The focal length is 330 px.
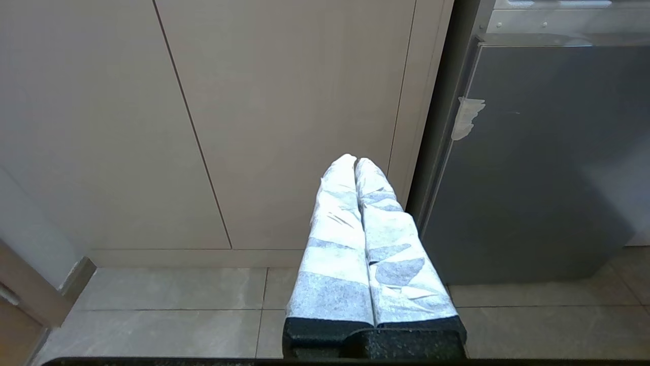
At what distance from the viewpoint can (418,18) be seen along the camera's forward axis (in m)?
0.605

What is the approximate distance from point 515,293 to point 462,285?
0.170 meters

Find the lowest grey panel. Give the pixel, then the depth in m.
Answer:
(533, 168), 0.745 m

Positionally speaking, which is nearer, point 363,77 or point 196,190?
point 363,77

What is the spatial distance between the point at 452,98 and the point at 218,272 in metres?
0.907

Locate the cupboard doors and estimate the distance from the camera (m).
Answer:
(285,101), 0.718 m

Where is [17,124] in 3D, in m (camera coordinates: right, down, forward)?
(-0.673, -0.135, 0.742)

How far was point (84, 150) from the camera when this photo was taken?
2.612ft

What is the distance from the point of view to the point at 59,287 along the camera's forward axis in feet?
3.332

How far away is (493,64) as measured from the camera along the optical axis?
22.75 inches

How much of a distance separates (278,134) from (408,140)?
1.007 feet

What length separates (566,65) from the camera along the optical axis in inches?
22.90

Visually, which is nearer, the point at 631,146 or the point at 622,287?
the point at 631,146

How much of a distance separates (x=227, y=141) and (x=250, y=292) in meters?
0.539

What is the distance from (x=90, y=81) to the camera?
26.68 inches

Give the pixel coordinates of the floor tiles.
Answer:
(168, 300)

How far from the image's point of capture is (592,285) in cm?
110.2

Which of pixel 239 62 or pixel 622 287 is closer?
pixel 239 62

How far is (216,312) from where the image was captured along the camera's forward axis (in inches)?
40.65

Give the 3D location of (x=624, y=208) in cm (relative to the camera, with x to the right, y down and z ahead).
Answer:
(77.2, 5.8, 84.7)
